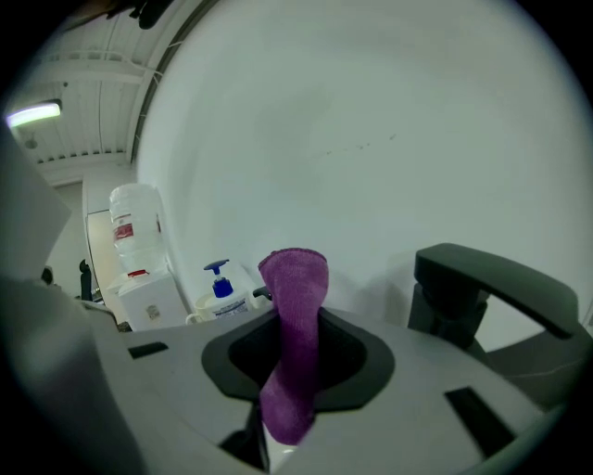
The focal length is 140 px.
Say the depth of the dispenser at 220,287. (Unit: m) Return JSON.
=> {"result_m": 0.200}
State how much farther from the camera the point at 402,184 is than the cloth at 295,335. (Unit: m) Return JSON.
=> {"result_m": 0.030}
What is the depth value of the point at 402,243, in m? Return JSON.
=> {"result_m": 0.117}
From where this photo was taken, how far away is the point at 346,291, in m? Return JSON.
=> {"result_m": 0.156}
